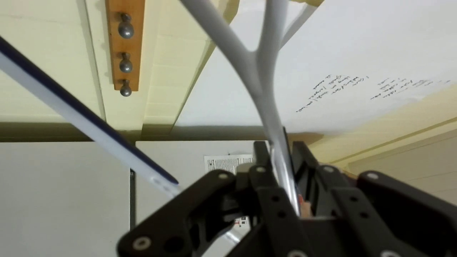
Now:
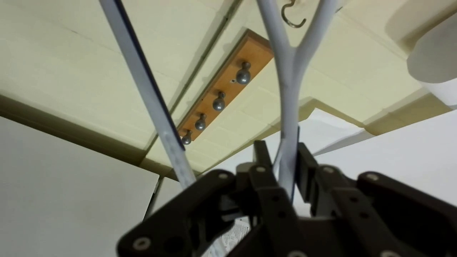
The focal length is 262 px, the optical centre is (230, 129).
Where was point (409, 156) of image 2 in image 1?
[363, 19]
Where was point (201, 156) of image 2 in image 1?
[159, 106]
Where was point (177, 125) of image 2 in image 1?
[110, 79]
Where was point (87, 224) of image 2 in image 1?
[73, 213]
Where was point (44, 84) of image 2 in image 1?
out of view
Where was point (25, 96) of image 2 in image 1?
out of view
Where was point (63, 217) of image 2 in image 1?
[45, 216]
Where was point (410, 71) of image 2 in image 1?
out of view
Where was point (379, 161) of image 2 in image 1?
[336, 39]
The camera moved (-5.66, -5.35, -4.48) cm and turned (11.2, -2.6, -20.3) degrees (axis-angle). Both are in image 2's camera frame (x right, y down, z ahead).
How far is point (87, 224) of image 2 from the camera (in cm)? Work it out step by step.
In image 1: (73, 213)
Lens distortion: small
With the camera's turn undone = (73, 213) rotated by (-11.2, 2.6, 20.3) degrees = (51, 207)
Parallax in x = 51 - 87 = -36 px
Pixels from centre = 51 - 230 = -179 px
Depth = (focal length * move right - pixels from centre * move ahead) / parallax = (262 * (-5.66) - (-179) * (-4.48)) / (-36) = (-1482.92 - 801.92) / (-36) = -2284.84 / (-36) = 63.5 cm
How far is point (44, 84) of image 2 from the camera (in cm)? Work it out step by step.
In image 1: out of view, so can't triangulate
Depth ≈ 57.0 cm
